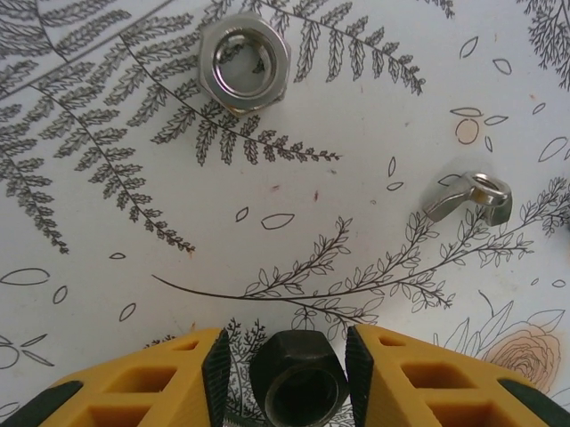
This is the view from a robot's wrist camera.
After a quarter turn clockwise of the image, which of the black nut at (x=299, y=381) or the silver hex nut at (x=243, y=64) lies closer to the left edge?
the black nut
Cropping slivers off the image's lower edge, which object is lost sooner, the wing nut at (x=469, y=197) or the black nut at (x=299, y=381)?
the black nut
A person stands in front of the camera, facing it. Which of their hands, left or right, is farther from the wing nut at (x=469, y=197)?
right
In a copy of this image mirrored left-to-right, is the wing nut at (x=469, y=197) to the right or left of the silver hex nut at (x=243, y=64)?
left
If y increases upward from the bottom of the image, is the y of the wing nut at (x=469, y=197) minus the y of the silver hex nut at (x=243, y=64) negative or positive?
negative
